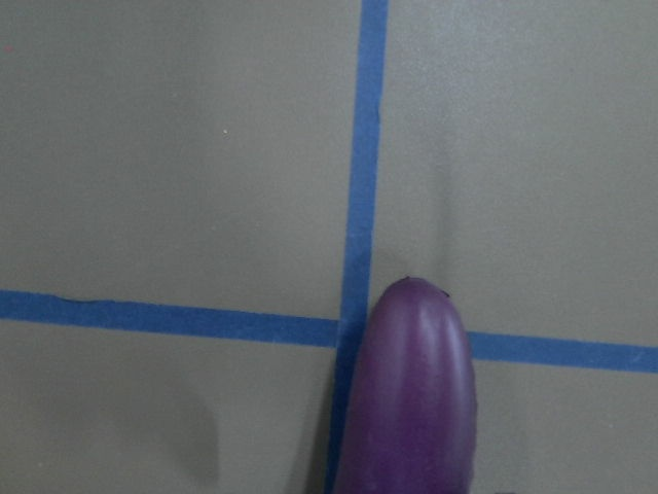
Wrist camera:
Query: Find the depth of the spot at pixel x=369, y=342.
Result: In camera coordinates, the spot at pixel x=369, y=342 has a depth of 15.0 centimetres.
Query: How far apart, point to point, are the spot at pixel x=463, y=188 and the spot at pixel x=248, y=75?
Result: The spot at pixel x=248, y=75 lies at a distance from the spot at pixel x=463, y=188 of about 8.9 centimetres.
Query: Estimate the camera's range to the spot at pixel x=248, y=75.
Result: From the look of it, the spot at pixel x=248, y=75 is 17.3 centimetres from the camera.
